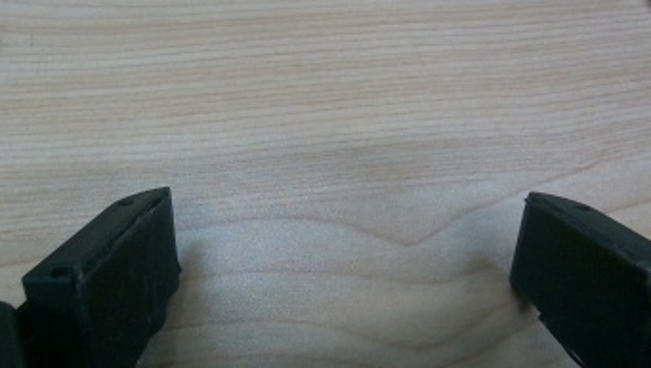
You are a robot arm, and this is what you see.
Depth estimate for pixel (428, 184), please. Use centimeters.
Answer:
14.1 centimeters.
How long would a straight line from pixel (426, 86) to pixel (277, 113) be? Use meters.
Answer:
0.058 meters.
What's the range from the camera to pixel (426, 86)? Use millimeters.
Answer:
161 millimeters.
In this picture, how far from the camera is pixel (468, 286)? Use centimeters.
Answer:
12.6 centimeters.
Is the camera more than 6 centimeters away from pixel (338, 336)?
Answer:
Yes.
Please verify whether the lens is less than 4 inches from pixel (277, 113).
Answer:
No.
